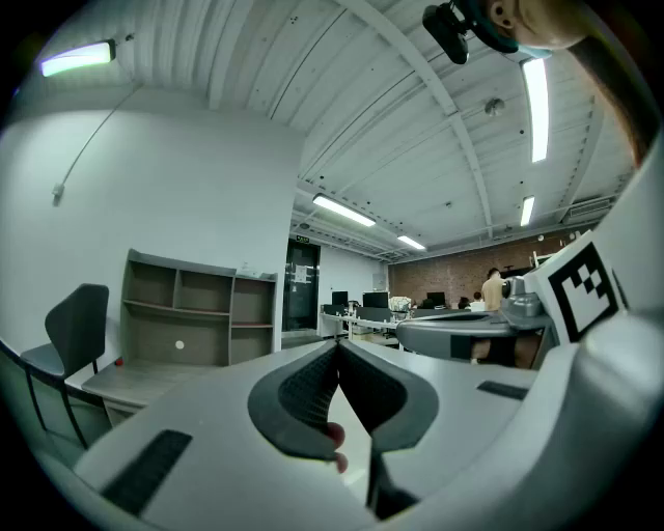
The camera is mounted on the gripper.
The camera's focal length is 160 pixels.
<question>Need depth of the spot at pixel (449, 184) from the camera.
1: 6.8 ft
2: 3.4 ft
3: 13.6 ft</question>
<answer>1</answer>
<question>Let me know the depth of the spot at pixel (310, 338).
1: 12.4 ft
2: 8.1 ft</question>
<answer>1</answer>
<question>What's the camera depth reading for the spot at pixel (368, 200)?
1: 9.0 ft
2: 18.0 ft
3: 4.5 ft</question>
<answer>1</answer>
